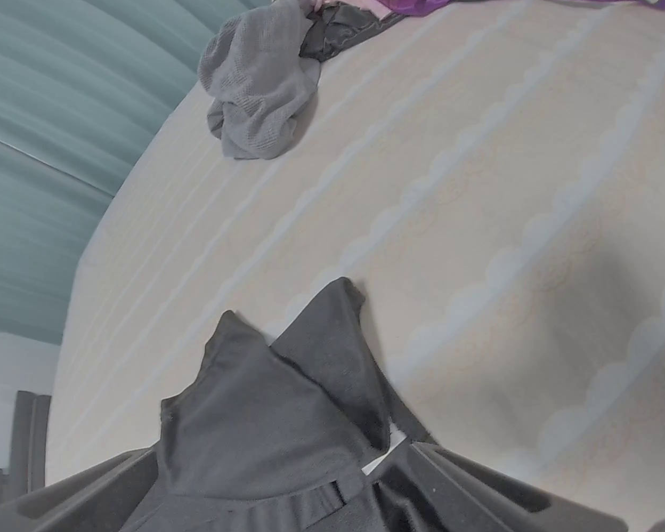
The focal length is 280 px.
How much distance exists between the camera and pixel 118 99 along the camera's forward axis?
40.14 inches

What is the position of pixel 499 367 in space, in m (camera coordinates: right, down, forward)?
(0.084, 0.046, 0.122)

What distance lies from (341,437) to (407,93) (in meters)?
0.276

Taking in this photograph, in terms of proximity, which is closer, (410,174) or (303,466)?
(303,466)

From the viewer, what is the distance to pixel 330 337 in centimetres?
16.5

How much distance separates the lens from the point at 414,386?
0.138 meters

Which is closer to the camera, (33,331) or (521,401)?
(521,401)

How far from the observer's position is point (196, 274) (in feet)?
0.960

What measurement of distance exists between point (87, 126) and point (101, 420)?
4.846 feet

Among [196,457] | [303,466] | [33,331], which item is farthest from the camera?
[33,331]

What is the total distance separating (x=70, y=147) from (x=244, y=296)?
162.4 cm

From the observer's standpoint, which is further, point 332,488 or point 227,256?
point 227,256

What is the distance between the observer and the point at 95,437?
30.3 cm

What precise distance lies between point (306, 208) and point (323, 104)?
147 millimetres

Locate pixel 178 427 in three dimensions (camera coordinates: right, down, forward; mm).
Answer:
(-139, 147, 199)

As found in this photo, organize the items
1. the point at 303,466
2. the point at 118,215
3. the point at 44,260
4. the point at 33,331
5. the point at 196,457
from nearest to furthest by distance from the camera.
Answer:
1. the point at 303,466
2. the point at 196,457
3. the point at 118,215
4. the point at 44,260
5. the point at 33,331

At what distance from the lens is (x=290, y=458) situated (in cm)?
14.4

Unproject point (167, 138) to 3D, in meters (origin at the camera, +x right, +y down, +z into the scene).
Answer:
(-0.504, -0.430, 0.759)

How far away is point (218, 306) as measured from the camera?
247 millimetres

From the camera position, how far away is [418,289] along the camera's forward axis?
161mm

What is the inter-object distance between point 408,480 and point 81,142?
5.833ft

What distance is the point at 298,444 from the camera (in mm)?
146

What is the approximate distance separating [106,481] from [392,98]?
1.022ft
